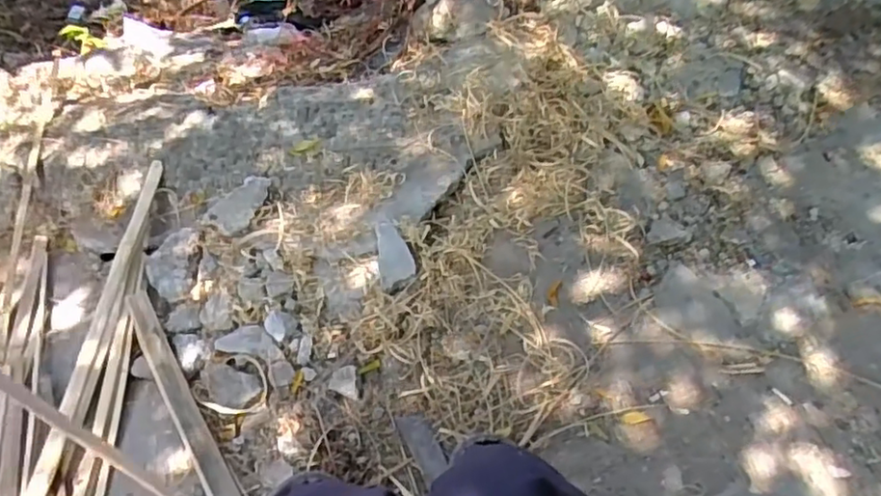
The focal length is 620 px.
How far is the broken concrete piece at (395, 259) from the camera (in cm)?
113.2
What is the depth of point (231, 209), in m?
1.204
